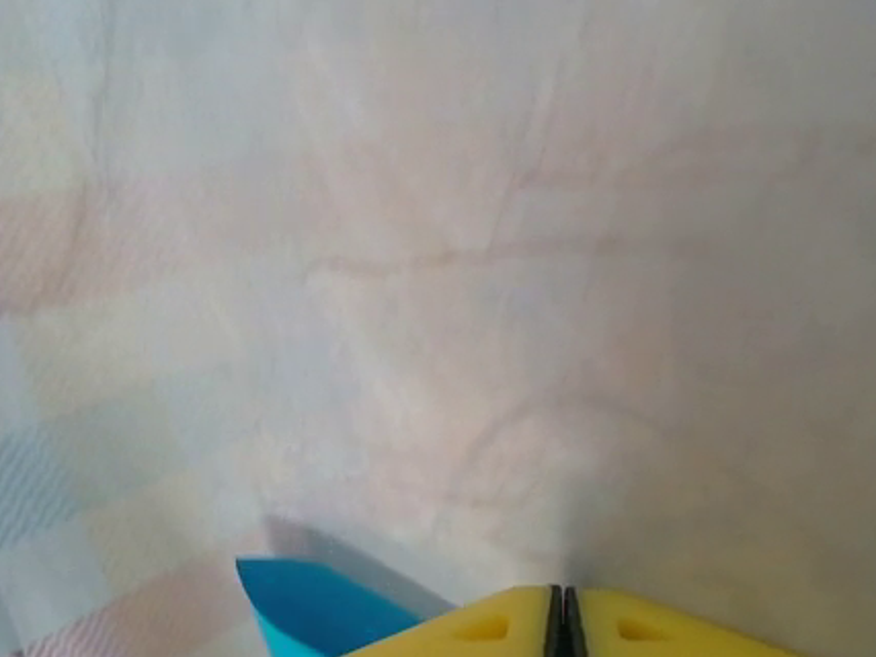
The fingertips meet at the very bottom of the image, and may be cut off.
Operator: Test item: indicate whether the paper at pixel (319,616) is located left or right of the gripper.
Robot: left
Operator: How far forward must the end effector still travel before its fingertips draw even with the paper at pixel (319,616) in inches? Digits only.
Robot: 1.1
